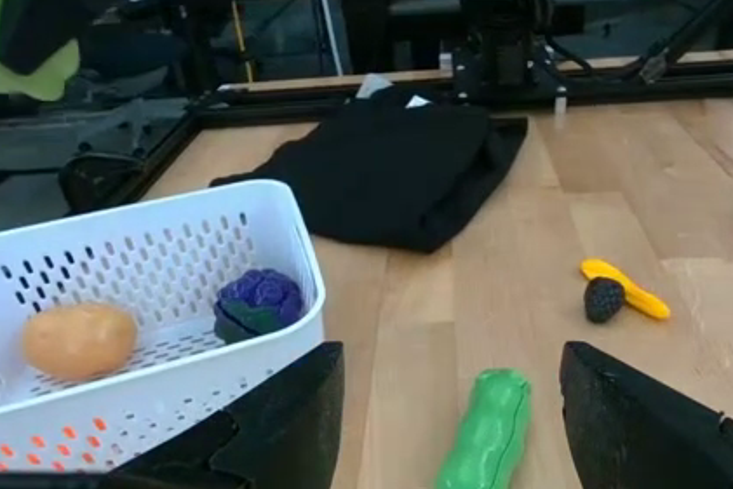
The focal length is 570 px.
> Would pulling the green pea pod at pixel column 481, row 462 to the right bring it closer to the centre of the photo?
No.
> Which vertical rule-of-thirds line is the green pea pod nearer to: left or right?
Right.
